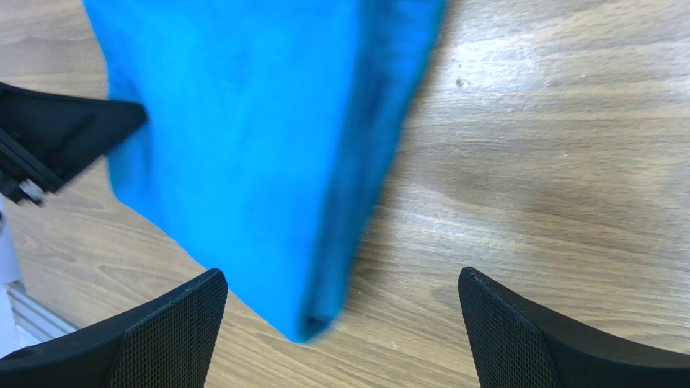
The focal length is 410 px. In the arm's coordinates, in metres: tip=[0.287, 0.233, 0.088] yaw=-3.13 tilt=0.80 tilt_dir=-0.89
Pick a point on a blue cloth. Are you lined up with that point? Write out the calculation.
Blue cloth: pixel (272, 82)
Spot straight below the gripper: (425, 231)
Error right in the picture ≈ -0.082 m
Error up in the picture ≈ 0.077 m
Picture right, in the arm's axes = (cos(yaw), sin(yaw)) = (cos(-3.13), sin(-3.13)) = (-1.000, -0.012)
Picture up, in the arm's axes = (-sin(yaw), cos(yaw)) = (0.012, -1.000)
Move = error right × picture right + error up × picture up = -0.082 × (-1.000, -0.012) + 0.077 × (0.012, -1.000) = (0.083, -0.076) m
Target = tip + move = (0.287, 0.233) + (0.083, -0.076) = (0.370, 0.157) m
Length of the move = √(0.083² + (-0.076)²) = 0.113 m
Lined up (within 0.02 m)? 0.113 ≥ 0.02, so no
